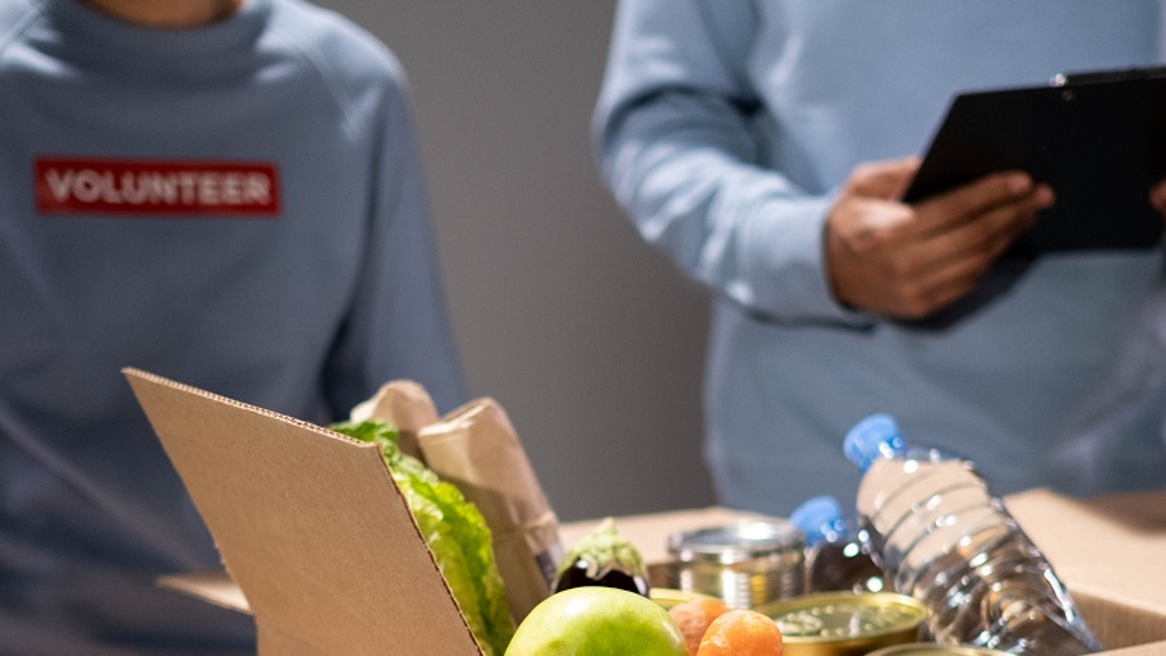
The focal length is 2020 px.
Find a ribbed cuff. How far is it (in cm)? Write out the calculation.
Pixel: (793, 264)
Endpoints: (767, 201), (819, 321)
Size in pixels = √((819 − 767)² + (321 − 201)²) = 131 px
True size ≈ 9.9 cm
Distance from the camera = focal length × true size ÷ size in pixels = 2020 × 9.9 ÷ 131 = 152.7 cm
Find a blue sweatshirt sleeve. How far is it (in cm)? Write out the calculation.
Pixel: (391, 259)
Endpoints: (381, 46), (396, 376)
Size in pixels = √((396 − 381)² + (376 − 46)²) = 330 px
True size ≈ 23.4 cm
Distance from the camera = focal length × true size ÷ size in pixels = 2020 × 23.4 ÷ 330 = 143.2 cm
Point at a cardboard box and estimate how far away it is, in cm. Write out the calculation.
Pixel: (573, 531)
Endpoints: (165, 585), (760, 515)
Size in pixels = √((760 − 165)² + (585 − 515)²) = 599 px
True size ≈ 35.0 cm
Distance from the camera = focal length × true size ÷ size in pixels = 2020 × 35.0 ÷ 599 = 118.0 cm
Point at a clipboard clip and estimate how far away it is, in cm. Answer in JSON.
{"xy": [1127, 75], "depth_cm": 123.0}
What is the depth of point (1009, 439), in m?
1.582
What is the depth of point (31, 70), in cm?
129.4
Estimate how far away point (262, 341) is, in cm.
134.9
